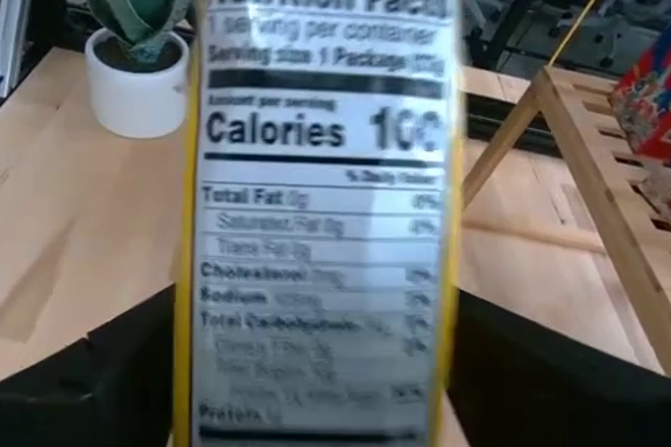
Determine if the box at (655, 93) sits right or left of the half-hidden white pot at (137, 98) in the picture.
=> Right.
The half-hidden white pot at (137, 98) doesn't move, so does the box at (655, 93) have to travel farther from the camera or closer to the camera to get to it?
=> Farther.
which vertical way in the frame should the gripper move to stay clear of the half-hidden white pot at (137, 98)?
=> Down.
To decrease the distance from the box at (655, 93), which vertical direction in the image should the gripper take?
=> Up.
